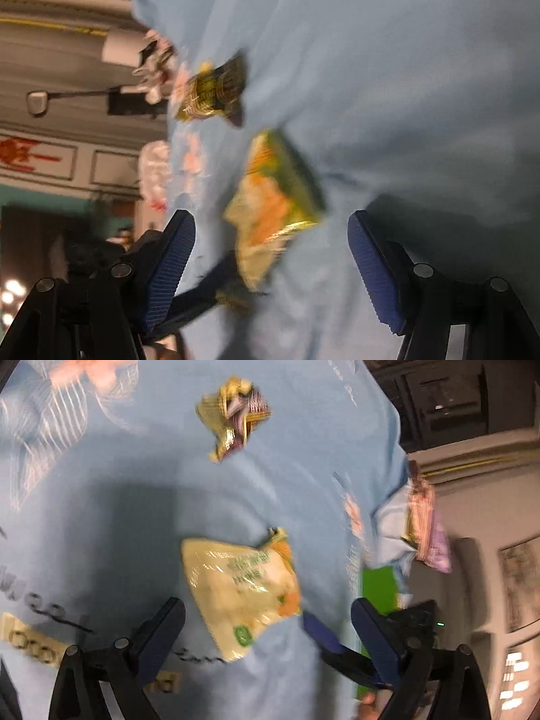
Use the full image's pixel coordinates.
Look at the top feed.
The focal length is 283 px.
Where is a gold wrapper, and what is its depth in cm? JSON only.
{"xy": [213, 91], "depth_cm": 24.9}
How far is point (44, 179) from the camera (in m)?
1.744
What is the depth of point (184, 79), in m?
0.489
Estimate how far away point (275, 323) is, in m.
0.160
